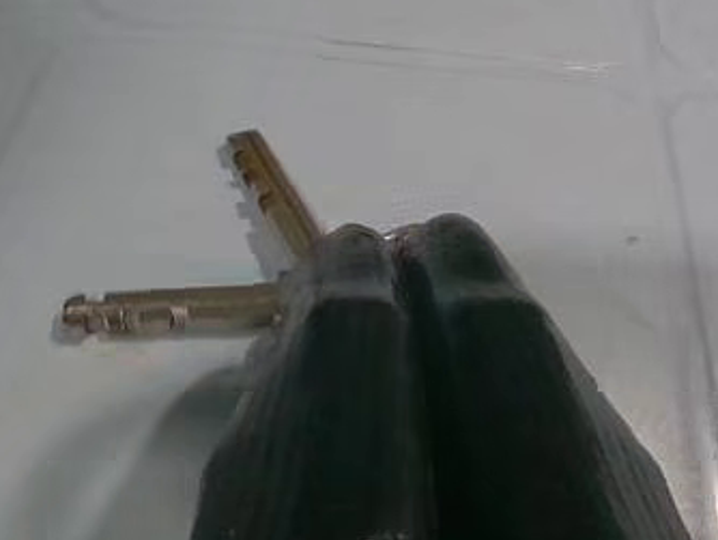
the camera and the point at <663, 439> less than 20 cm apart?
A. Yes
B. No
A. Yes
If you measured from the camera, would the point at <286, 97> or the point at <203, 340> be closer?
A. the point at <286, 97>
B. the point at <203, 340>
B. the point at <203, 340>
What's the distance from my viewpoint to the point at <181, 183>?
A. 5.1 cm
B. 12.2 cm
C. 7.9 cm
B. 12.2 cm
